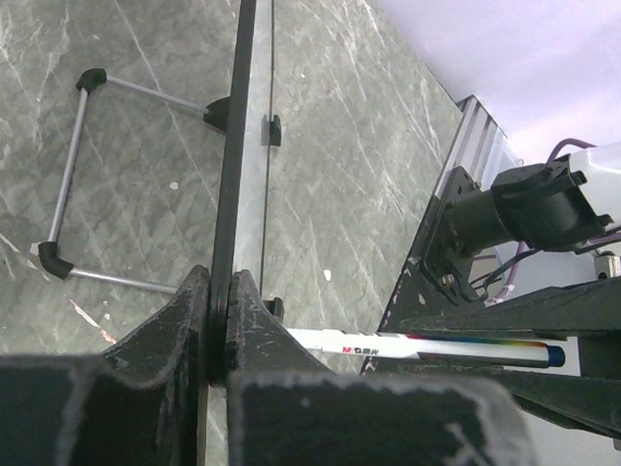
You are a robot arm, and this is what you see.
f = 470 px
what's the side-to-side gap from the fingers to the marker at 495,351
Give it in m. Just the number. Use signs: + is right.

+0.109

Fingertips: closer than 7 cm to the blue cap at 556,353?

No

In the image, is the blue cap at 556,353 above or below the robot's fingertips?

Below

